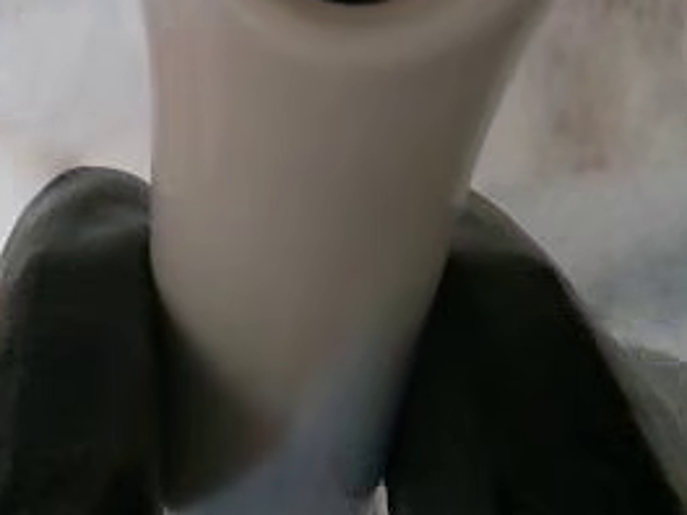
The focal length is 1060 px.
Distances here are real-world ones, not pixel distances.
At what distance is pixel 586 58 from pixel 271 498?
646mm

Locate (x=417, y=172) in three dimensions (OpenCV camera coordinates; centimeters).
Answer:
(0.4, -0.5, 6.5)

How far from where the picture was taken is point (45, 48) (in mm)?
668

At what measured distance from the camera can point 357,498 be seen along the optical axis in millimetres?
92

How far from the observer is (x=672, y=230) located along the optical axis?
2.303 feet

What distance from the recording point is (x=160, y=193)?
70 millimetres

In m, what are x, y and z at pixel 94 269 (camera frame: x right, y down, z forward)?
(-0.017, 0.001, 0.070)

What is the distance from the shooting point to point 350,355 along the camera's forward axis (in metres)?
0.075

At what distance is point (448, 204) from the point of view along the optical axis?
0.229 feet

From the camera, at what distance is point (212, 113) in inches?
2.43

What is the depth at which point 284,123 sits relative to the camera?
0.061m

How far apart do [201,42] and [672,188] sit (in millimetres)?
678

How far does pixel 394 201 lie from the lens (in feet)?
0.217

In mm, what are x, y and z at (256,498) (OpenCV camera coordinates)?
(-7, 19, 87)

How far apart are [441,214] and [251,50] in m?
0.019
